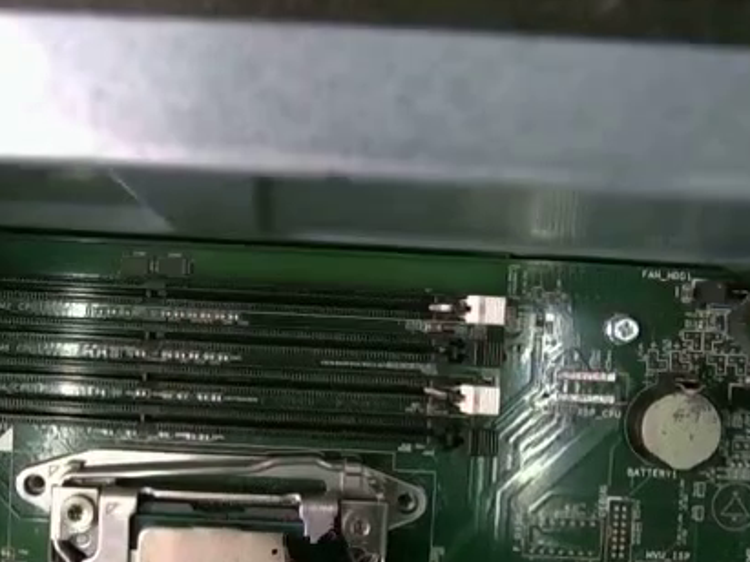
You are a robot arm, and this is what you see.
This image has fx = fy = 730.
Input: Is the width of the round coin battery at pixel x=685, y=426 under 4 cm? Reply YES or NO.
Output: YES
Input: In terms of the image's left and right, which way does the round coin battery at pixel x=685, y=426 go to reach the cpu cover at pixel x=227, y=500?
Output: left
